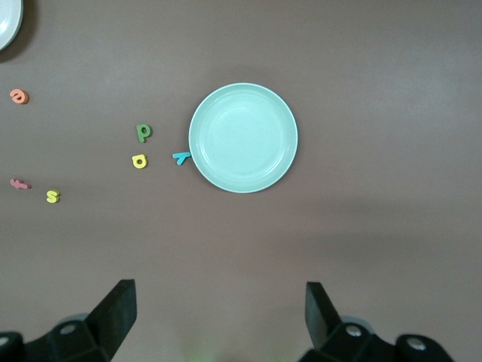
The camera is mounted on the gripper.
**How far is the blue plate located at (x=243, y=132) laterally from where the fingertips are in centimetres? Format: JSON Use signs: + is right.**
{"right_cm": 1.6}

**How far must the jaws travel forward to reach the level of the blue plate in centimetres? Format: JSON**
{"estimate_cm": 39.8}

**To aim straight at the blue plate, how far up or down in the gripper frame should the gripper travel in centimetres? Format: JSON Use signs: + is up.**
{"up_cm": 10.8}

